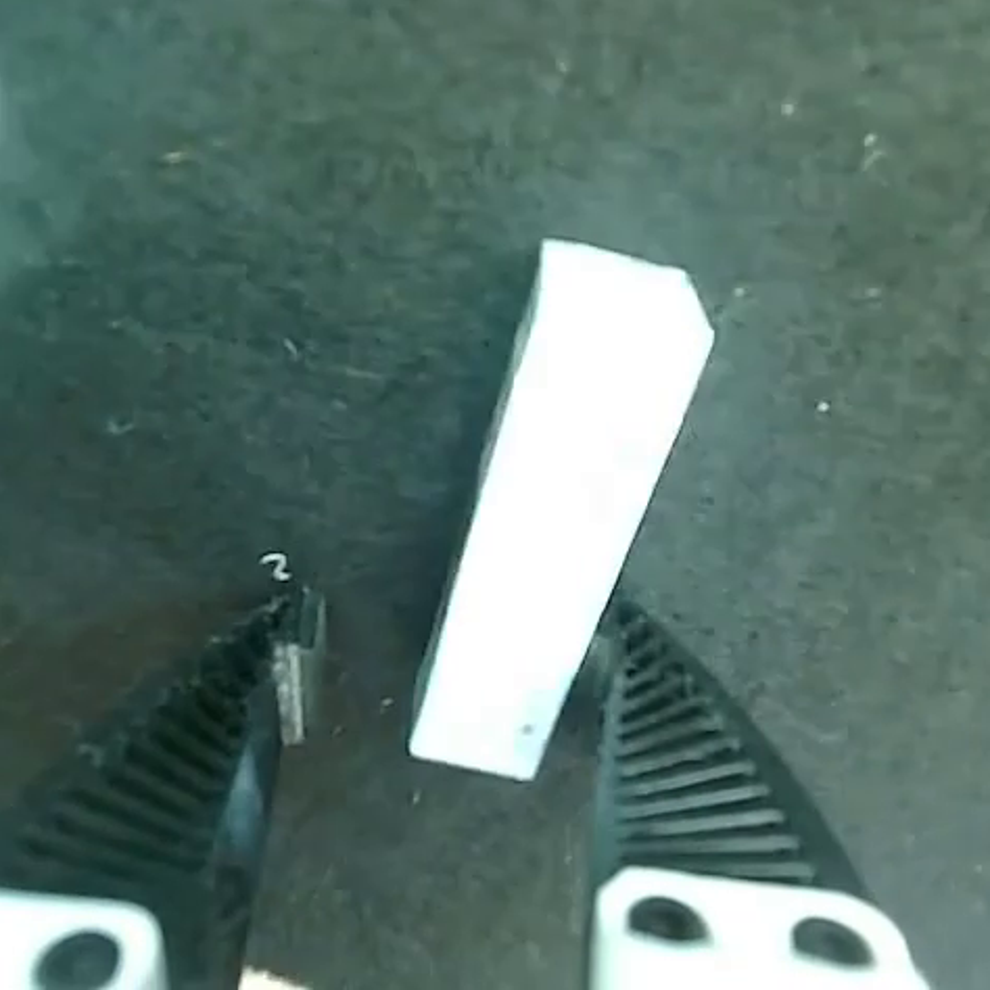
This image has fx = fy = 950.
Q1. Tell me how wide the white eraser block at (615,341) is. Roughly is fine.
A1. 0.02 meters

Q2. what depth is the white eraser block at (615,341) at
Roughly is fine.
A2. 0.10 meters

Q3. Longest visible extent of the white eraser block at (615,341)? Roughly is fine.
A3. 0.07 meters

